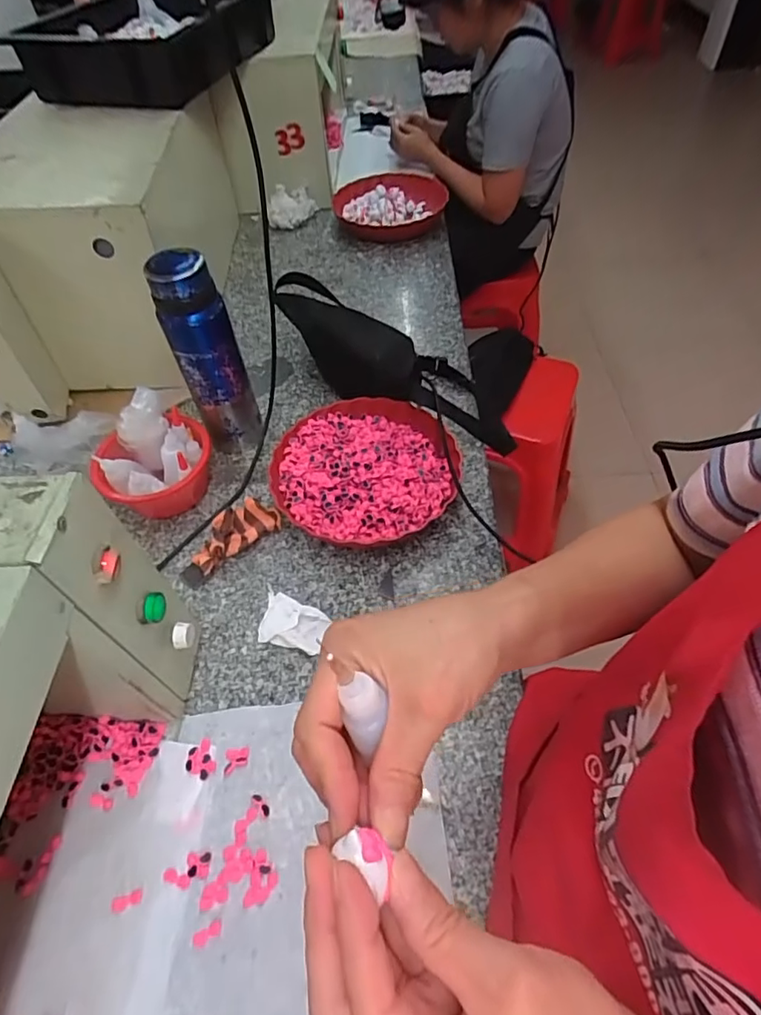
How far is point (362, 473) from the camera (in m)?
0.697
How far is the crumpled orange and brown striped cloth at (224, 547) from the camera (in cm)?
68.6
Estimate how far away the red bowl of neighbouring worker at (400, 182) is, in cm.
114.9
